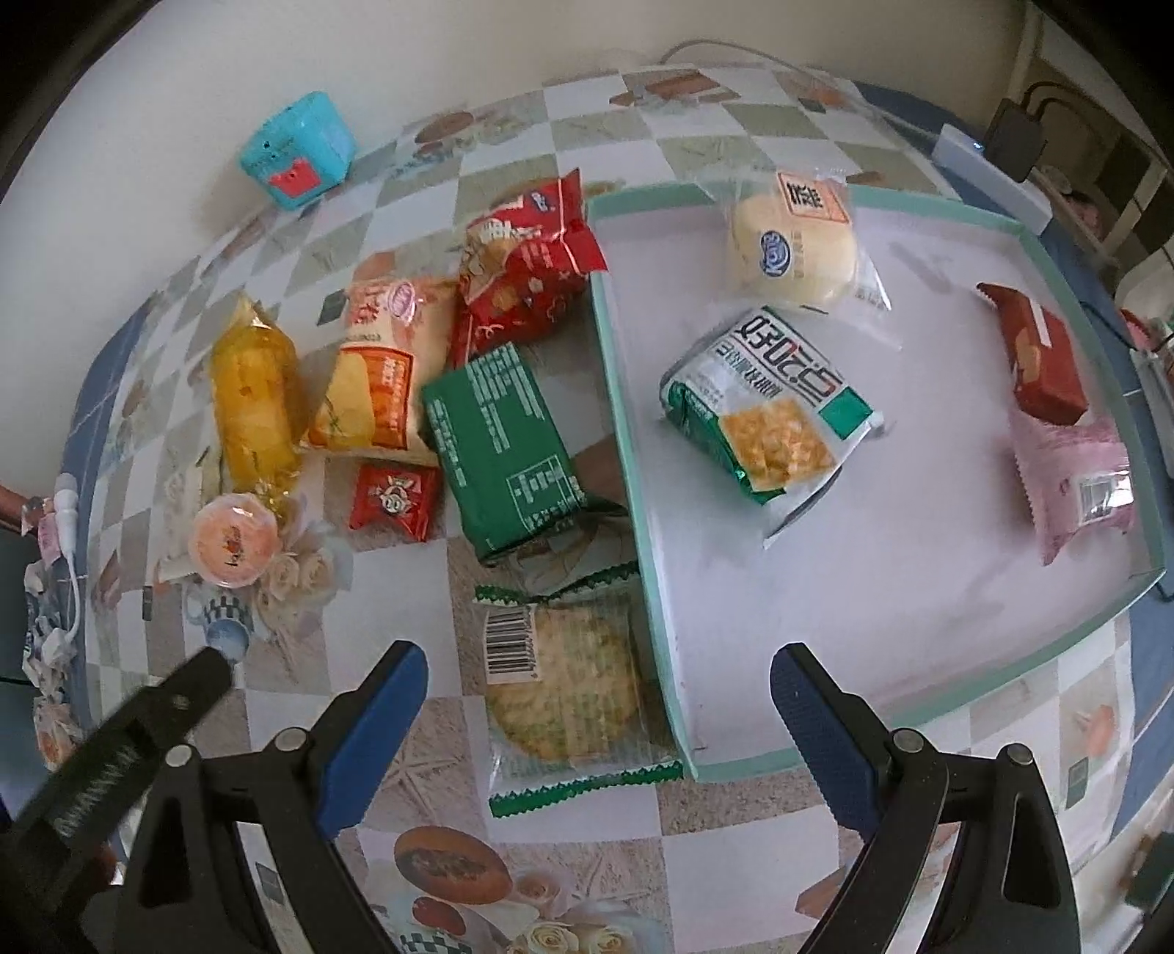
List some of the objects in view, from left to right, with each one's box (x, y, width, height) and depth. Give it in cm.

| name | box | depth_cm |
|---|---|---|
| pink jelly cup | [188, 494, 92, 95] | 15.9 |
| yellow wrapped snack | [210, 294, 95, 224] | 15.6 |
| yellow wrapped snack | [302, 277, 155, 189] | 16.0 |
| red snack bag | [349, 463, 93, 79] | 16.1 |
| green snack packet | [423, 343, 201, 220] | 14.3 |
| red snack bag | [453, 170, 153, 196] | 13.9 |
| green snack packet | [475, 563, 207, 254] | 12.7 |
| white shallow box | [588, 184, 576, 597] | 13.7 |
| green snack packet | [660, 306, 223, 218] | 13.0 |
| round wrapped cake | [730, 192, 128, 115] | 12.7 |

